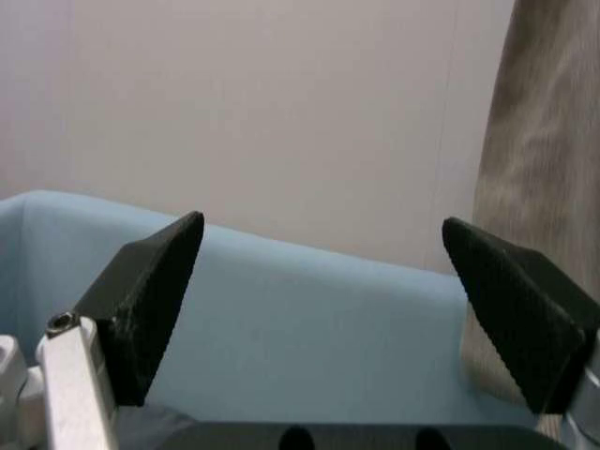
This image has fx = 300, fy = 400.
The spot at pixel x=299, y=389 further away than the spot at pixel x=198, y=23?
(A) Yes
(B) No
(B) No
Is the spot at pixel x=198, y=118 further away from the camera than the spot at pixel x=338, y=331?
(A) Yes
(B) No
(A) Yes
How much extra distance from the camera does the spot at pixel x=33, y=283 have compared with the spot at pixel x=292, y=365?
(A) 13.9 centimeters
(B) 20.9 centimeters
(A) 13.9 centimeters
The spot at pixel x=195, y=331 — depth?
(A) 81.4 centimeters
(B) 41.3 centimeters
(B) 41.3 centimeters
